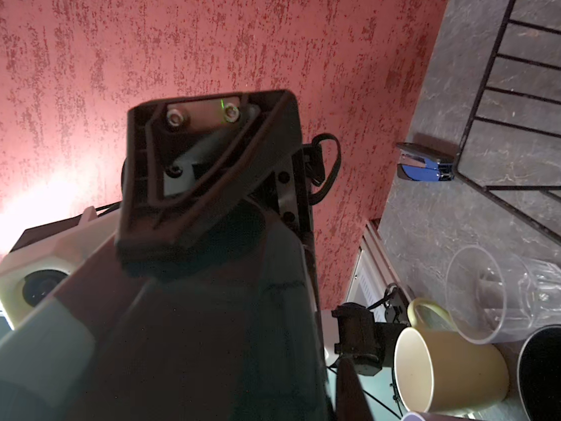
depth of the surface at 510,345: 363 mm.
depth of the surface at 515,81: 379 mm.
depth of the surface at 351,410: 74 mm.
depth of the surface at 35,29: 604 mm.
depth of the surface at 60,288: 70 mm.
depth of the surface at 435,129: 547 mm.
